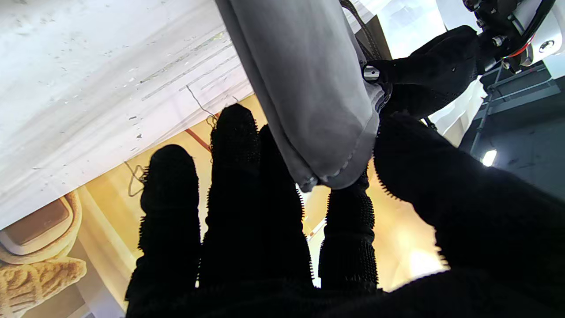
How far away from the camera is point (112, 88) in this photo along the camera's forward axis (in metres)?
0.254

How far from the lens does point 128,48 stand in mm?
215

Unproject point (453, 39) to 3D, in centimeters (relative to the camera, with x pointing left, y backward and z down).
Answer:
(-17.0, -23.5, -11.7)

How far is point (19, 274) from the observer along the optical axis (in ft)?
1.258

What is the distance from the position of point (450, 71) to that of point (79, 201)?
2.012 ft

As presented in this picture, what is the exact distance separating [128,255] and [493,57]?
59.8cm

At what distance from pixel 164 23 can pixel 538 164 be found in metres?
5.040

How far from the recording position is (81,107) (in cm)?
24.9

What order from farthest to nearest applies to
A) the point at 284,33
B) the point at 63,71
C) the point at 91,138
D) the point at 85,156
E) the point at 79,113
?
the point at 85,156, the point at 91,138, the point at 79,113, the point at 63,71, the point at 284,33

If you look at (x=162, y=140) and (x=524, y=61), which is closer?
(x=524, y=61)

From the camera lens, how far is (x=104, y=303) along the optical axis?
15.94 inches

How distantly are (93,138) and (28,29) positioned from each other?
21.1 centimetres

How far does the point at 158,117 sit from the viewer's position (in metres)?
0.407

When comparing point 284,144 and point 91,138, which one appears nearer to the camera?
point 284,144

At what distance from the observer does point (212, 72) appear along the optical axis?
38.1 centimetres

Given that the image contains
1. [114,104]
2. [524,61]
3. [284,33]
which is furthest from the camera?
[114,104]

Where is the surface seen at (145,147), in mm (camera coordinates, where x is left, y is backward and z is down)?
(287, -508, -24)

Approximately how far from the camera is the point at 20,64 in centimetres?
16.3

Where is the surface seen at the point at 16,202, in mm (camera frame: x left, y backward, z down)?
(386, -344, 63)

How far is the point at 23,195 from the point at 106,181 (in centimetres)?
14.5

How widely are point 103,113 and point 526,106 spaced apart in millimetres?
5893

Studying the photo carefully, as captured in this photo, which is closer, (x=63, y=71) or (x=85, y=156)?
(x=63, y=71)

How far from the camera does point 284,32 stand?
0.082m
